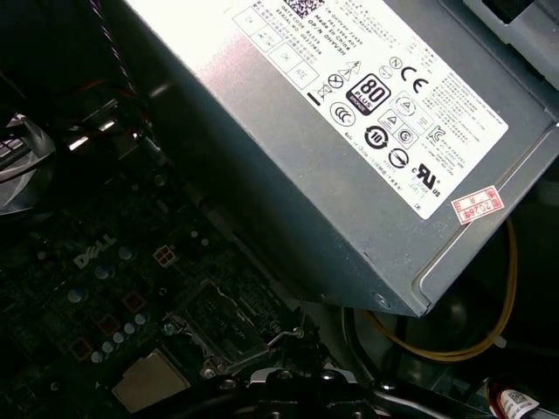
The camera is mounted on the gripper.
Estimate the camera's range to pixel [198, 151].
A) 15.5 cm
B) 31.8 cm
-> A
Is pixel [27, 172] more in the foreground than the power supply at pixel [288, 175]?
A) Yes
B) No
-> B
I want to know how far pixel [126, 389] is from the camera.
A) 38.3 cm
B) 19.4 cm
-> B
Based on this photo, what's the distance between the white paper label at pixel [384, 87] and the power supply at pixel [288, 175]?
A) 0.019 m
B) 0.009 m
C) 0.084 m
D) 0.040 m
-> D
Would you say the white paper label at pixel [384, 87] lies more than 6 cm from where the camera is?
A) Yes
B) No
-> A
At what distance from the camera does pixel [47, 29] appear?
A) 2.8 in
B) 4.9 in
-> B
